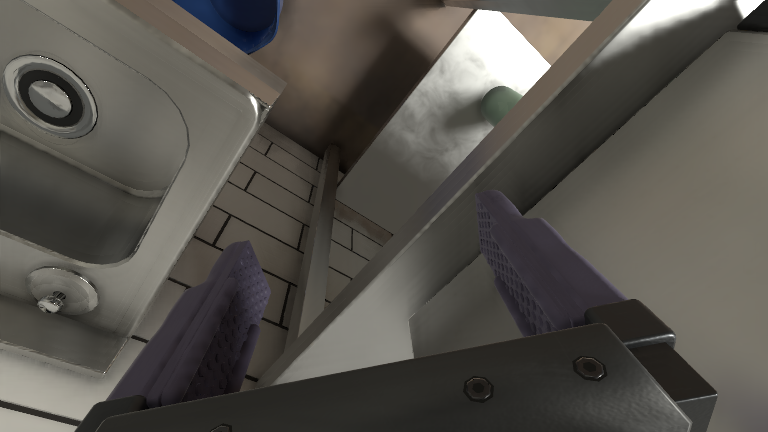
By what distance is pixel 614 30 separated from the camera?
0.259 m

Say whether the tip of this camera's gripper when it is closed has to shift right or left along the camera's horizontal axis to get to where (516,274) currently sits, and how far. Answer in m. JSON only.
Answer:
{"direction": "right", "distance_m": 0.048}

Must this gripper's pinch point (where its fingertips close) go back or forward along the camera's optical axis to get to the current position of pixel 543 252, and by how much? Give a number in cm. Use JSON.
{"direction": "back", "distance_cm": 5.3}

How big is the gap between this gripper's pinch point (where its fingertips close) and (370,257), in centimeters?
82.2

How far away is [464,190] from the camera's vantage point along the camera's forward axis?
31.9 cm

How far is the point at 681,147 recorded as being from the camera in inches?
9.08

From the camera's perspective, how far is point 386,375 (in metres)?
0.062

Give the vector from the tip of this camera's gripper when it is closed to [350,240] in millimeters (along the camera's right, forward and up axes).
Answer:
(-84, 812, -54)

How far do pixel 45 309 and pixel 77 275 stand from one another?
0.043m

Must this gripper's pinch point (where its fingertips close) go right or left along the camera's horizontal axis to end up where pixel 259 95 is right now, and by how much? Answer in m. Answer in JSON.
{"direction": "left", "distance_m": 0.098}

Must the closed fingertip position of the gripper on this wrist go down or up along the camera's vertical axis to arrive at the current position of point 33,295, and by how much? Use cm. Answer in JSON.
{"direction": "down", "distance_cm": 7.2}

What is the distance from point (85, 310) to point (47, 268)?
61 millimetres

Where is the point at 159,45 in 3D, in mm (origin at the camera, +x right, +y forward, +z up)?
(-168, 266, 128)

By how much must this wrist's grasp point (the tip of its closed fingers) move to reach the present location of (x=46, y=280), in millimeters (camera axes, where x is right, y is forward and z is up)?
(-341, 212, -54)

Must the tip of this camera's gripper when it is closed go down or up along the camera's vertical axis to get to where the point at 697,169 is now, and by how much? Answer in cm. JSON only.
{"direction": "up", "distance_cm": 4.1}

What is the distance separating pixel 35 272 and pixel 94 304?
0.061 meters

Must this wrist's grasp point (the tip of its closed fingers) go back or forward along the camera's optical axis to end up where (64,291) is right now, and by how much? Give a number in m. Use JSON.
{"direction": "forward", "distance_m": 0.220}

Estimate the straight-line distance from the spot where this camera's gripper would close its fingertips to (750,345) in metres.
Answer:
0.176

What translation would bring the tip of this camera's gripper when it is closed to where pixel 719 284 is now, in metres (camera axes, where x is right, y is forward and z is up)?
(0.175, 0.025, -0.022)

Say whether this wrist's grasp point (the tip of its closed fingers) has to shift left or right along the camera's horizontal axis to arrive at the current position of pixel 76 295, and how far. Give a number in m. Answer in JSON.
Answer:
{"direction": "left", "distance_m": 0.321}
